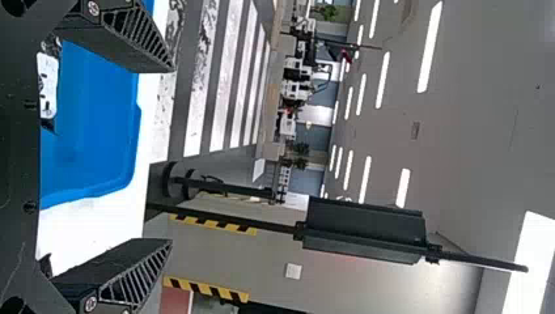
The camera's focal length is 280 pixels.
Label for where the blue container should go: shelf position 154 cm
### I want the one farther from the camera, pixel column 258, row 54 or pixel column 322, row 220.
pixel column 258, row 54

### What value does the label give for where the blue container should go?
The label gives a shelf position of 154 cm.

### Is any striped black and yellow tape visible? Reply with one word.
Yes

### What distance separates the bin at pixel column 98, row 123 from pixel column 474, row 121? Answer in metres. Just the number.
3.26

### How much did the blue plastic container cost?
The photo can't show what the blue container cost.

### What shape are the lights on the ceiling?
Long, thin rectangles

### Where along the depth axis is pixel column 470, row 183, counting from the camera? Answer in metres. Just the number.
2.68

### Report the depth difference of pixel column 474, row 121 with respect to the bin at pixel column 98, row 123. Answer in metres. Just the number.
2.38

